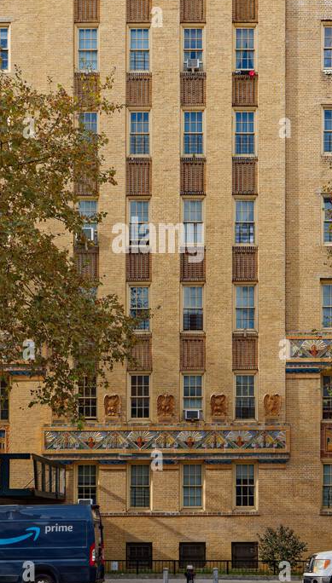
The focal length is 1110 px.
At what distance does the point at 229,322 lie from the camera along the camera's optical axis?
42.3 m

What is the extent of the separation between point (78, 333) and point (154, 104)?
16926 millimetres

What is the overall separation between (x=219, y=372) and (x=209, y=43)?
12.8 metres

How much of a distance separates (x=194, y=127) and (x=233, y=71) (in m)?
2.66

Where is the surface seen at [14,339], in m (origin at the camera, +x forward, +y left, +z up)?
(28.46, 3.87, -1.24)

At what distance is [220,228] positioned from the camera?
140 ft

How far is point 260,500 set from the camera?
41.4m

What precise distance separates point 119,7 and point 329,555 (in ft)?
84.9

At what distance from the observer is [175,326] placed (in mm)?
42364

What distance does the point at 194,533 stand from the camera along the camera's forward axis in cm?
4148

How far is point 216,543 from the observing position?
136 ft

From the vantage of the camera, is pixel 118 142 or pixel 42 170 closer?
pixel 42 170

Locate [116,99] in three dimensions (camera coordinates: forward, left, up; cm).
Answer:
(4300, 192, 747)

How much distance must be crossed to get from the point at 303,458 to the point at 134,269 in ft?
31.5

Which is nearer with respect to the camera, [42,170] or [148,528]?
[42,170]

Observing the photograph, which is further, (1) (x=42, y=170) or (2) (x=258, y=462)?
(2) (x=258, y=462)

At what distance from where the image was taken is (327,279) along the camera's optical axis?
42604 millimetres

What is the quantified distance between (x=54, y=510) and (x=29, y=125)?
34.1 ft

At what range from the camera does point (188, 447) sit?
4160 centimetres

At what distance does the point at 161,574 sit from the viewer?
37.1m

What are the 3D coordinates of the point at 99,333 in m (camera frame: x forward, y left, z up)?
(29.41, 1.76, -1.12)
